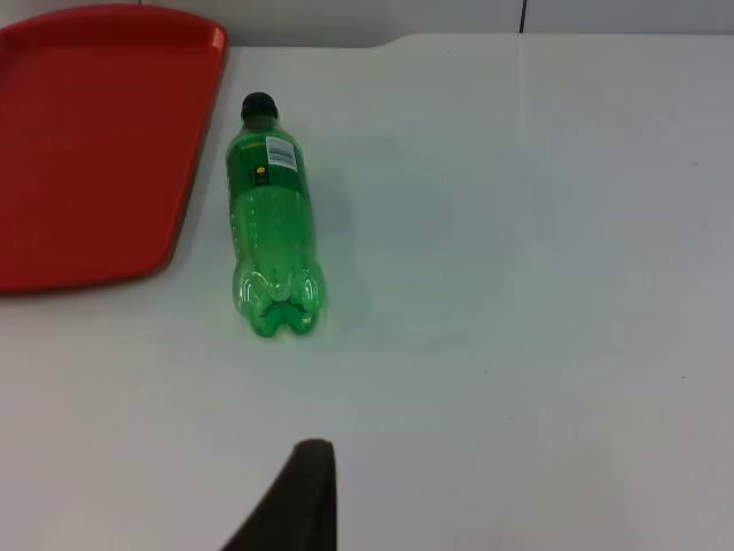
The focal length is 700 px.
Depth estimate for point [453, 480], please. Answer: Somewhere near 41.2 cm.
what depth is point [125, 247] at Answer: The depth is 54.0 cm.
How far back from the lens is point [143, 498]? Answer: Depth: 41.2 cm.
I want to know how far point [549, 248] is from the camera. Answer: Estimated at 52.7 cm.
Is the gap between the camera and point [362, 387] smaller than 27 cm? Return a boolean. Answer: false
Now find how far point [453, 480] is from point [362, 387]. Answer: Just about 8.4 cm.
